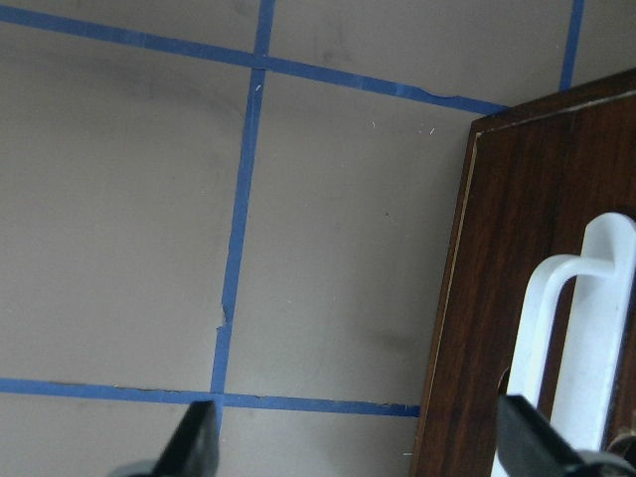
Q1. to reach the white handle at (x=603, y=267) do the jaws go right? Reply YES or NO.
A1. YES

Q2. I'm the arm. In my wrist camera, how far is the white handle at (x=603, y=267) above or below where I'm pointing?
A2. 43 mm up

Q3. How far past the fingertips, in the pointing direction, is the white handle at (x=603, y=267)?
A3. approx. 38 mm

